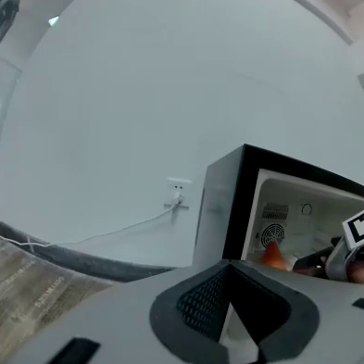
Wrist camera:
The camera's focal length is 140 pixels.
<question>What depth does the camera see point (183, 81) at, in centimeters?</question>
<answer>46.3 cm</answer>
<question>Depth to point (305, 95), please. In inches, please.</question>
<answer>17.5 in</answer>
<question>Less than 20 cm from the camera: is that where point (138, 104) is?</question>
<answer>nope</answer>
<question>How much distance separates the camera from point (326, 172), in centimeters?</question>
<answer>11.8 cm</answer>
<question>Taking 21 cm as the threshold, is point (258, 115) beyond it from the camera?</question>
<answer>yep</answer>
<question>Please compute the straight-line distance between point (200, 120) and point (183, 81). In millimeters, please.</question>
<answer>164 mm</answer>
